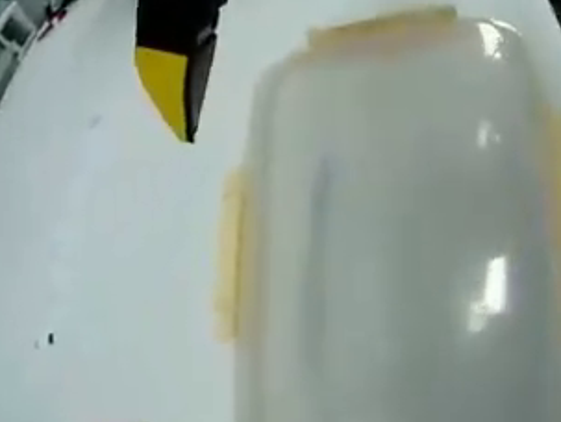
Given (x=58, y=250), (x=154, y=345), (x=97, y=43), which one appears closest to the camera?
(x=154, y=345)

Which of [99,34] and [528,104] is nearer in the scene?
[528,104]

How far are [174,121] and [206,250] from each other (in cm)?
10.6

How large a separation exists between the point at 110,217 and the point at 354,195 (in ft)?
0.663

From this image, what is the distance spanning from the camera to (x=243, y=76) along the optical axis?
10.86 inches

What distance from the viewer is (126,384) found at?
0.235 metres

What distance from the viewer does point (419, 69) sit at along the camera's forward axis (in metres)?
0.209

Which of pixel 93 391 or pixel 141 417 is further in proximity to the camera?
pixel 93 391

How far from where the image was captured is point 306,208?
0.689 feet

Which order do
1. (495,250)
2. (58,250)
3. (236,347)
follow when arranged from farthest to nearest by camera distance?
(58,250), (236,347), (495,250)

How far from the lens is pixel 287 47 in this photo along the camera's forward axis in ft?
0.876

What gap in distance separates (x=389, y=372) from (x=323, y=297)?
4.9 centimetres

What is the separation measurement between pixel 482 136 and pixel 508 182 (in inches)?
1.15

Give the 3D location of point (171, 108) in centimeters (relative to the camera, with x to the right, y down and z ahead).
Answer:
(-4.1, -3.7, 13.7)

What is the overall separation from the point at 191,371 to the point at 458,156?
0.614 feet

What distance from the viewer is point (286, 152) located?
23.0 cm

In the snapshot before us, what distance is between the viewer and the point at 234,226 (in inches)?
9.02

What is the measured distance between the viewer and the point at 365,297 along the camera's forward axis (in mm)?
177

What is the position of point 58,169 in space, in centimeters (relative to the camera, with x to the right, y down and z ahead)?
(-24.9, -4.9, 38.3)

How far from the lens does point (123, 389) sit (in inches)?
9.26

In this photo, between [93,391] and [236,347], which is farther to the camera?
[93,391]

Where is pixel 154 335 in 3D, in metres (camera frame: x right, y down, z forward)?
(-0.083, 0.075, 0.233)

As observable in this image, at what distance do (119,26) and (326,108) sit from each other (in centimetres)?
38.2
